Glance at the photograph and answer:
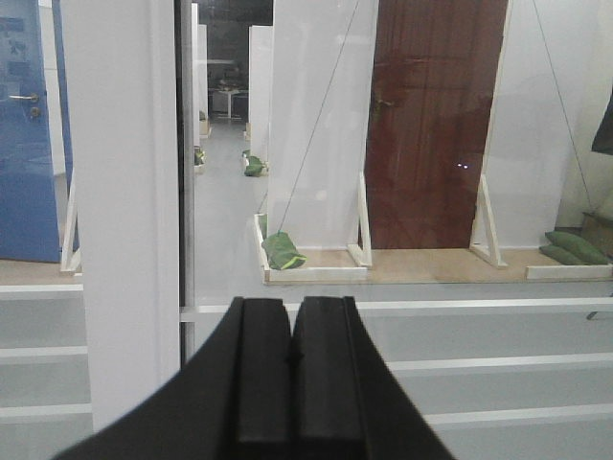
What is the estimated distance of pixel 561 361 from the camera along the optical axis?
46.1 centimetres

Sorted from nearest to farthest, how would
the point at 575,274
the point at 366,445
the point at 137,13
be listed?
the point at 366,445 < the point at 137,13 < the point at 575,274

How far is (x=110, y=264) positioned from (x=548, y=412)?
17.22 inches

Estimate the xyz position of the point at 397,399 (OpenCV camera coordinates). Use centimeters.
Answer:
(1.7, 3.2, 8.0)

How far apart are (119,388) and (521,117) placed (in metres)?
0.415

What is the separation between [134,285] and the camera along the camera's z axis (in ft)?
1.282

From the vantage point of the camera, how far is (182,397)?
7.6cm

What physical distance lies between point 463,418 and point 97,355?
1.111ft

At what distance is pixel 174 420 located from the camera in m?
0.070

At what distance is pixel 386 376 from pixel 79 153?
0.351 meters

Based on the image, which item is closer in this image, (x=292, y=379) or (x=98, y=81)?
(x=292, y=379)

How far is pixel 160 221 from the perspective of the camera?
0.377 metres

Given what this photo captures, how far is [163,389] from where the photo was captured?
8.0 centimetres

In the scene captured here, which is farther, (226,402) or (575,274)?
(575,274)

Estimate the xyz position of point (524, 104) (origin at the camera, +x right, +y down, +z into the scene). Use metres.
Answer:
(0.197, -0.088, 0.408)

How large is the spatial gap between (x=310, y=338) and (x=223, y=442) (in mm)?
31

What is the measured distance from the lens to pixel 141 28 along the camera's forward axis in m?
0.346

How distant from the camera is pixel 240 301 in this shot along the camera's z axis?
11.2 cm

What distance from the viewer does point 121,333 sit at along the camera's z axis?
40.0 centimetres

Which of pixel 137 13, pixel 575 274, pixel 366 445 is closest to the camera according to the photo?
pixel 366 445

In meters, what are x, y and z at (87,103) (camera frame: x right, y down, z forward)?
(-0.154, -0.078, 0.356)

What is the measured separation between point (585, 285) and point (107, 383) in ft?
1.427

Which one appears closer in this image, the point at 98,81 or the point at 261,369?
the point at 261,369
